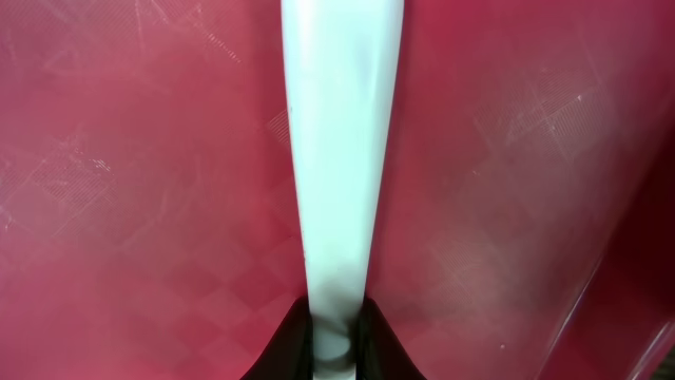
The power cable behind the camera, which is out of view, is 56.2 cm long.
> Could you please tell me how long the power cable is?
It is 56.2 cm long.
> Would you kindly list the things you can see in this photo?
I can see a long pale tapered object, a scuffed red surface and a pair of dark gripper tips.
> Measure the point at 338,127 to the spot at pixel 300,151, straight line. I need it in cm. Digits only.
1.0
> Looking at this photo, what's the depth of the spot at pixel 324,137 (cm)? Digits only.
7.2
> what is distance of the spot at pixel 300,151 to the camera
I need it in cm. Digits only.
7.3
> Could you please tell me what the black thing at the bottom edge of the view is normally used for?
It is normally used for grasping and holding objects.
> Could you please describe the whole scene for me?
This is a close-up view of a smooth, pale, tapered object lying over a red surface with a faint checked pattern and light scuffs. Dark gripper tips are at the bottom edge, beside the narrow end of the pale object. A darker red area and a raised edge appear on the right.
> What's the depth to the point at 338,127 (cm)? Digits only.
7.1
